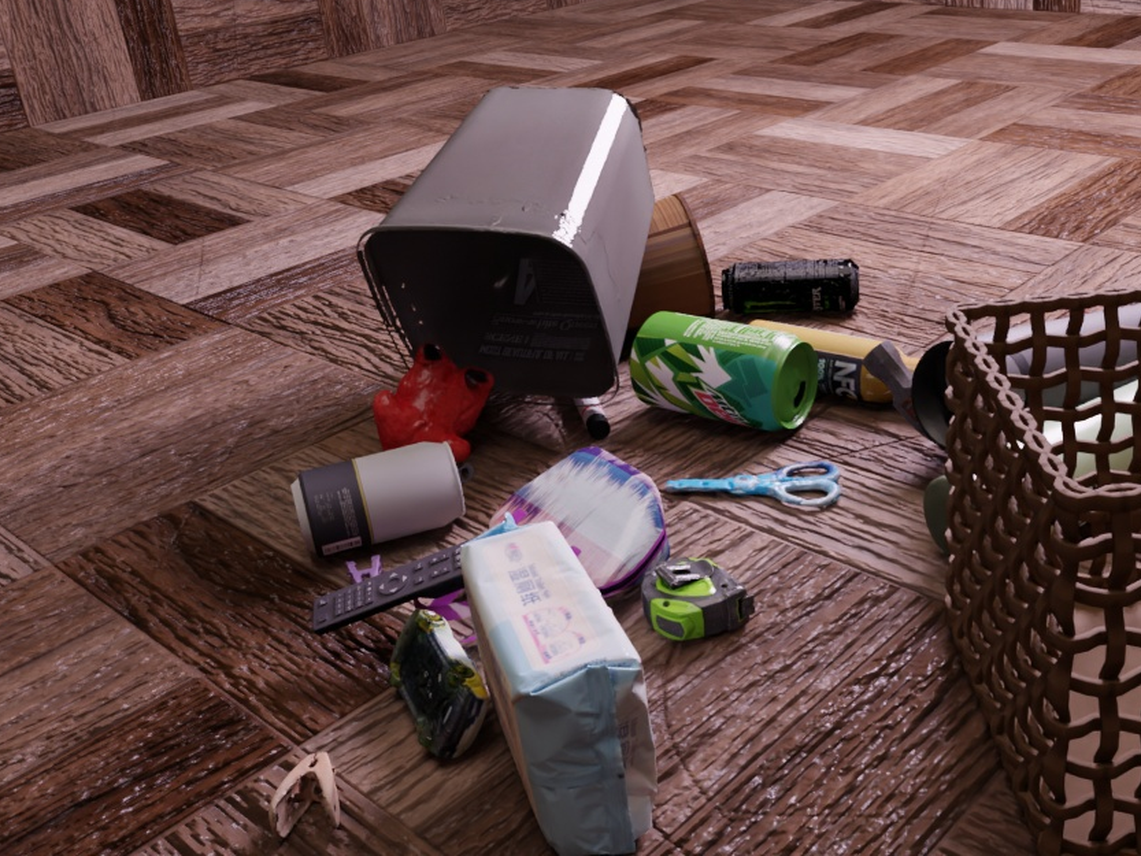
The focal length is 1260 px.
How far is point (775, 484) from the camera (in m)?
0.948
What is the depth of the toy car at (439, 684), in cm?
73.9
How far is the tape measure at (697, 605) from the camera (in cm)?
80.8
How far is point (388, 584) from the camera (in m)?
0.790
